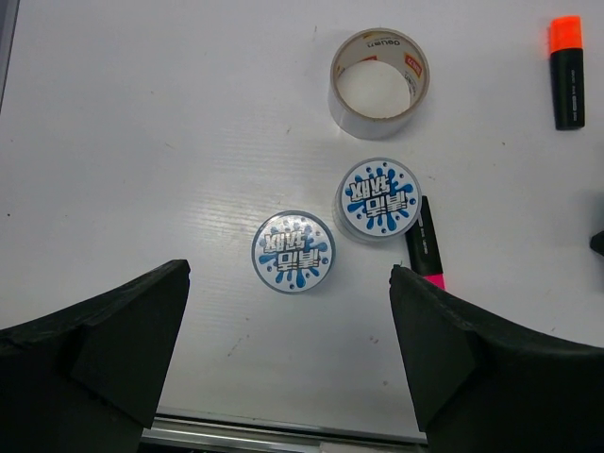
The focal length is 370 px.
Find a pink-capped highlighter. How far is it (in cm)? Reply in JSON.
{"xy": [425, 247], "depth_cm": 33.2}
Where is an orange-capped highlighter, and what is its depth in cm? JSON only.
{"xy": [566, 72], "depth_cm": 33.9}
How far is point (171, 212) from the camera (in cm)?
35.3
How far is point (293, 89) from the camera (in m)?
0.360
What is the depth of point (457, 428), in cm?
8.3
